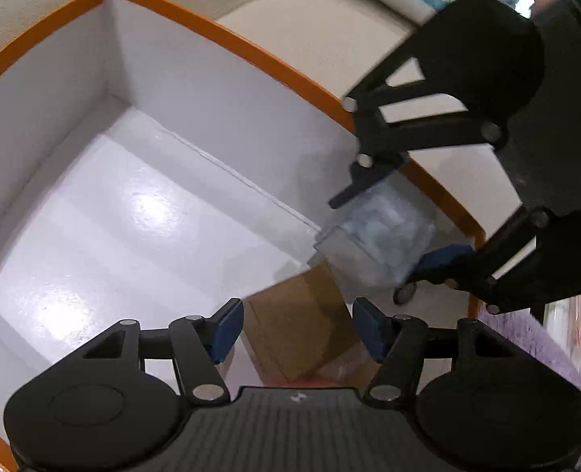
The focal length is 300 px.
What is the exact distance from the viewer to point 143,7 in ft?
0.36

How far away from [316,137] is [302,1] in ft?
1.23

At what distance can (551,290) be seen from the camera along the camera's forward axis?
0.242 ft

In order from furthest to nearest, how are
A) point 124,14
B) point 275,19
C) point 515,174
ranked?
point 275,19 > point 124,14 > point 515,174

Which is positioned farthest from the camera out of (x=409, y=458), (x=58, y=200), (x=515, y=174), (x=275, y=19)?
(x=275, y=19)

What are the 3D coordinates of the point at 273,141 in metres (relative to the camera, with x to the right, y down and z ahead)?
(-0.010, -0.054, 0.165)

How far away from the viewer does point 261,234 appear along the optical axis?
0.20 m

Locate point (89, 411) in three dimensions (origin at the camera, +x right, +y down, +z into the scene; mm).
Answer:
(-44, 38, 45)

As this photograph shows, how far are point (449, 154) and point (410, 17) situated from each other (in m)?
0.28

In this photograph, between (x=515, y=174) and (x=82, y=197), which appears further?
(x=82, y=197)

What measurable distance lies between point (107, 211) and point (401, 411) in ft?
0.65

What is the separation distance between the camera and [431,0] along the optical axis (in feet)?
1.03

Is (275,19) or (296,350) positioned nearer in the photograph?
(296,350)

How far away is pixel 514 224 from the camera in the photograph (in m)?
0.08

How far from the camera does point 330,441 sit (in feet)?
0.15

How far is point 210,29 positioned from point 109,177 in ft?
0.41

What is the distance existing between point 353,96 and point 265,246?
0.13 metres

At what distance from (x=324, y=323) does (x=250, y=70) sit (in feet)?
0.42

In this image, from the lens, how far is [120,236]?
0.566 ft

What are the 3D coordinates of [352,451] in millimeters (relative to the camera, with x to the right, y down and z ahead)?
(11, 40, 43)

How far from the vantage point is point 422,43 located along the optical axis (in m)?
0.07

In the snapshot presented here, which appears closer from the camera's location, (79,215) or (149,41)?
(149,41)

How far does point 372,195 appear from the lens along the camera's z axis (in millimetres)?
136
